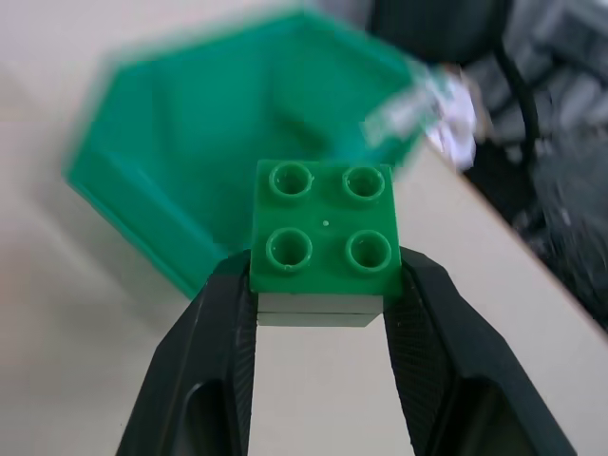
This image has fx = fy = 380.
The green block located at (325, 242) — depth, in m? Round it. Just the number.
0.08
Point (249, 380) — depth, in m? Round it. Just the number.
0.07
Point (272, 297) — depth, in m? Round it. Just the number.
0.08
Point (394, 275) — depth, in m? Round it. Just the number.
0.08
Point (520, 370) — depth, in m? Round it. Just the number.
0.06
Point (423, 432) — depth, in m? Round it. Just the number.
0.07
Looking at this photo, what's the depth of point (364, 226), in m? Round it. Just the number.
0.08
